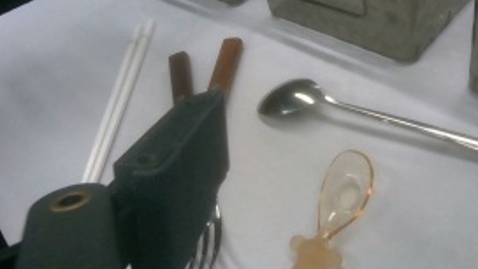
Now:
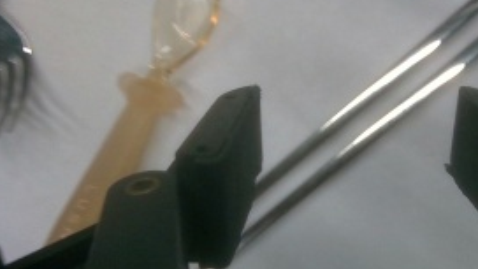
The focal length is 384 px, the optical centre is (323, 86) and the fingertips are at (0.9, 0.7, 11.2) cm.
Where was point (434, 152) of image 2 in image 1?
out of view
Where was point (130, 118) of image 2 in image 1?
out of view
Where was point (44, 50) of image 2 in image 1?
[232, 219]
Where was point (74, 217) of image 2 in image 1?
out of view
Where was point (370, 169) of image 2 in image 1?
out of view
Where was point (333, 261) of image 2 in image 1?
out of view
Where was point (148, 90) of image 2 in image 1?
[314, 251]
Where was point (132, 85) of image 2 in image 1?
[302, 246]
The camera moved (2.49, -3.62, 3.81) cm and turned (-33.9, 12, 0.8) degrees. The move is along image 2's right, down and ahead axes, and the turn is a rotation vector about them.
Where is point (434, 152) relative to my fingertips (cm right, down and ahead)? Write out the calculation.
Match in image 1: out of view, so can't triangulate
Estimated depth ≈ 15.3 cm
Right of the camera = (x − centre x) × depth ÷ focal length = (434 − 323) × 15.3 ÷ 384 = 4.4 cm
Down from the camera = (y − centre y) × depth ÷ focal length = (152 − 86) × 15.3 ÷ 384 = 2.6 cm
From the fingertips = (right, down, depth) − fingertips = (4.4, 2.6, 15.3) − (0.9, 0.7, 11.2) = (3.5, 1.9, 4.1) cm
Between the fingers? no
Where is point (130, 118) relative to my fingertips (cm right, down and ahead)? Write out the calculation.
Match in image 1: out of view, so can't triangulate
Estimated depth ≈ 14.7 cm
Right of the camera = (x − centre x) × depth ÷ focal length = (130 − 323) × 14.7 ÷ 384 = -7.4 cm
Down from the camera = (y − centre y) × depth ÷ focal length = (118 − 86) × 14.7 ÷ 384 = 1.2 cm
From the fingertips = (right, down, depth) − fingertips = (-7.4, 1.2, 14.7) − (0.9, 0.7, 11.2) = (-8.3, 0.5, 3.5) cm
Between the fingers? no
